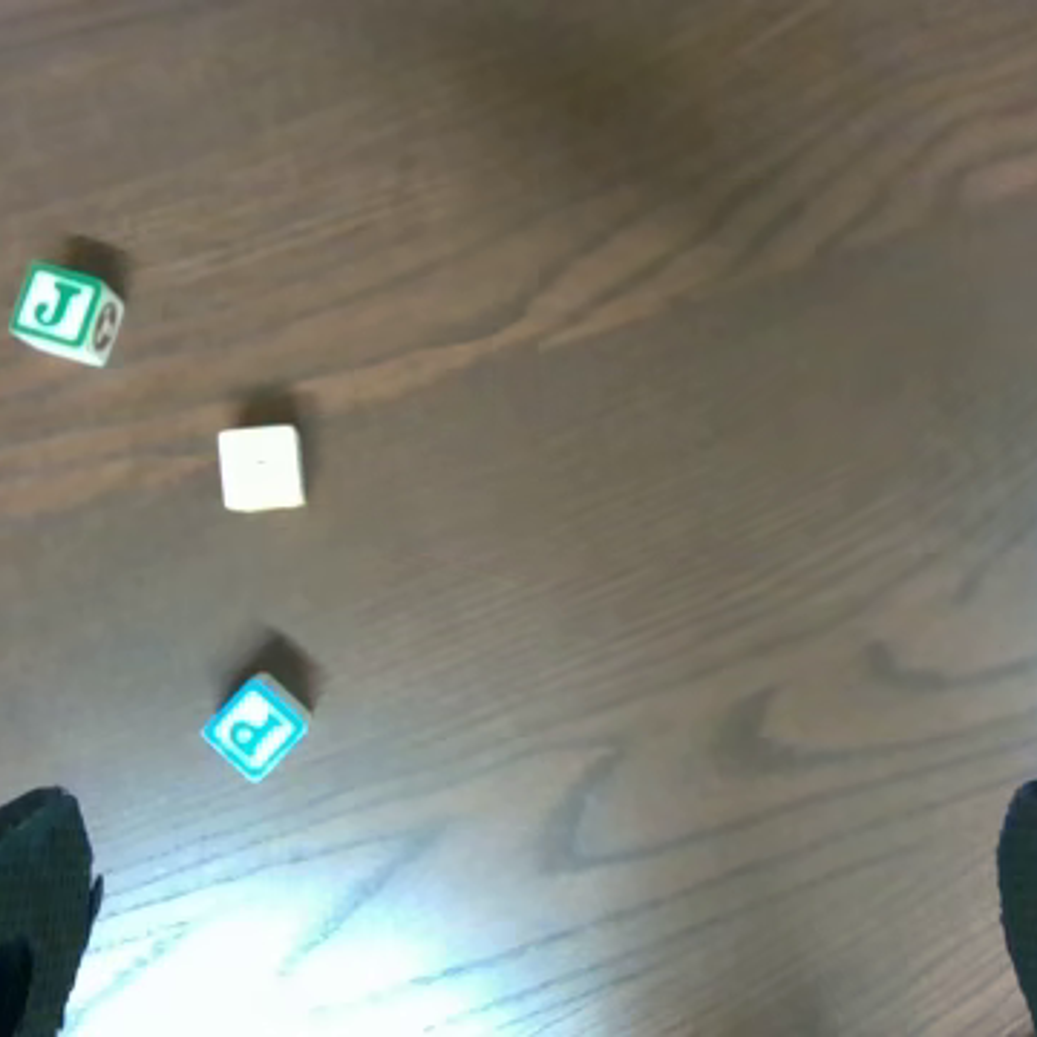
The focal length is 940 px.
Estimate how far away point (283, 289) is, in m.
0.412
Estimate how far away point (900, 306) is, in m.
0.454
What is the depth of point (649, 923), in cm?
41.6
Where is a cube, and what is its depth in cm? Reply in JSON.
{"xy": [260, 724], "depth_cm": 36.9}
